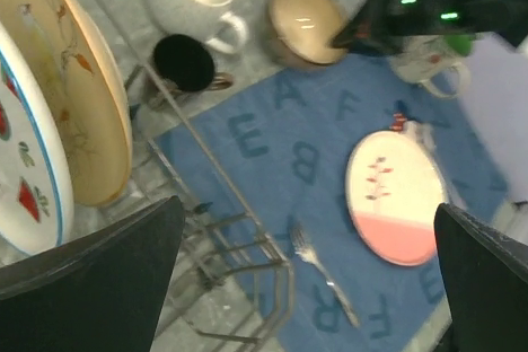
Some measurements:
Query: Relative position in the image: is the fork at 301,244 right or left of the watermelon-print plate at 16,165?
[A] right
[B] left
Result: [A] right
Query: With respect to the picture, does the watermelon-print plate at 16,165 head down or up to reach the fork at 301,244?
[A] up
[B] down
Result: [B] down
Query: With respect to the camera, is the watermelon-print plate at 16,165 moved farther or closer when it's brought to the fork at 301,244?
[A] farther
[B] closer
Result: [A] farther
